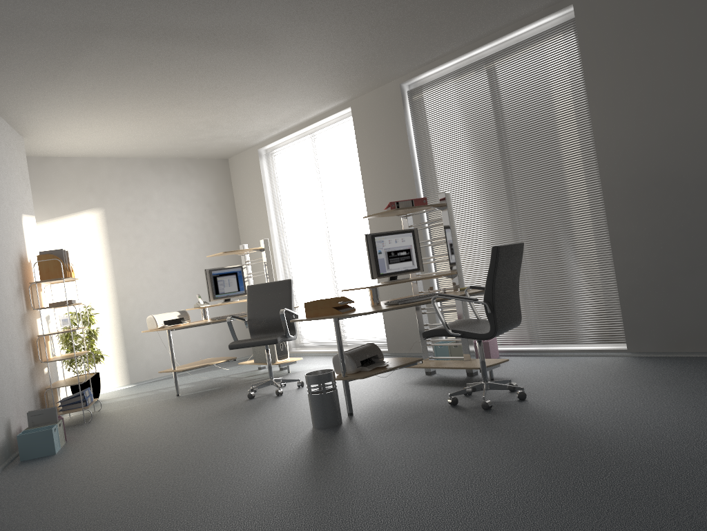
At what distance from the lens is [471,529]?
7.52 ft

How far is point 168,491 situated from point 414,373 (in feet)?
9.41

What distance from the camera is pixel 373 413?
4.36 metres

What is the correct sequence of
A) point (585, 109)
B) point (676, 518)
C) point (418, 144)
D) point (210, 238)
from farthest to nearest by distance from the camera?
point (210, 238) > point (418, 144) > point (585, 109) > point (676, 518)

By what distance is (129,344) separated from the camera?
26.0ft

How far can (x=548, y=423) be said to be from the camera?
348 cm

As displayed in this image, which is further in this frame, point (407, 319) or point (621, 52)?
point (407, 319)

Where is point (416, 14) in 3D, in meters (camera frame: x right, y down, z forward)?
(0.51, -2.02, 4.93)

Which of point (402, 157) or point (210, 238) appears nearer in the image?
point (402, 157)

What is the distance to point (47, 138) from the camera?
267 inches

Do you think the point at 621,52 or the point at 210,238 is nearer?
the point at 621,52

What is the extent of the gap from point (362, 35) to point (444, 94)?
4.34 ft

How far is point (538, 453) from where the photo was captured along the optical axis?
3003 millimetres

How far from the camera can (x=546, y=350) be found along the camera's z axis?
5.57m

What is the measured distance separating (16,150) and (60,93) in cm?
117

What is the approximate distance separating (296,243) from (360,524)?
601cm

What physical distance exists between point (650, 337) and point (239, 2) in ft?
13.2

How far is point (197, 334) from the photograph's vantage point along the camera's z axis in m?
8.58

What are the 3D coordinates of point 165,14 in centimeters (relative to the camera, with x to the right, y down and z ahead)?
(-131, -175, 427)

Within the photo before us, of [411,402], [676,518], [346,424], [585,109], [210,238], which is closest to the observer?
[676,518]

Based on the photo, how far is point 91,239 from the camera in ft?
25.5

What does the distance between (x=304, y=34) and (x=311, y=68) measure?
81cm

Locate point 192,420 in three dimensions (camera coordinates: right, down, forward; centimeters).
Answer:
(-134, 129, 510)
